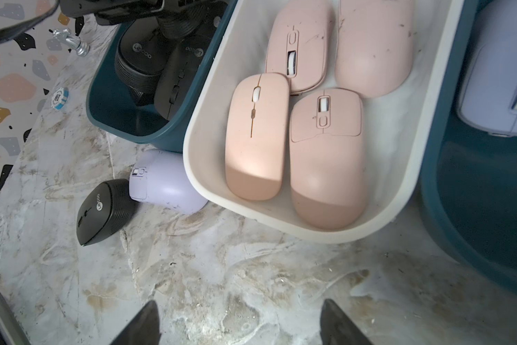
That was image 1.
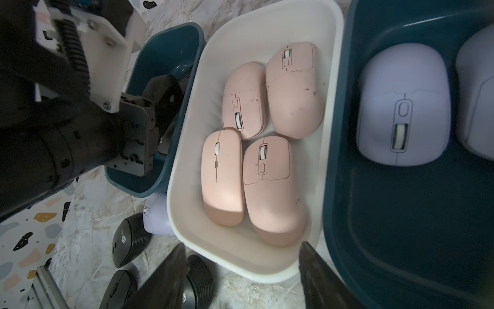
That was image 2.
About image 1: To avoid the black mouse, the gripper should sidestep right.
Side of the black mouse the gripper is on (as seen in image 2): right
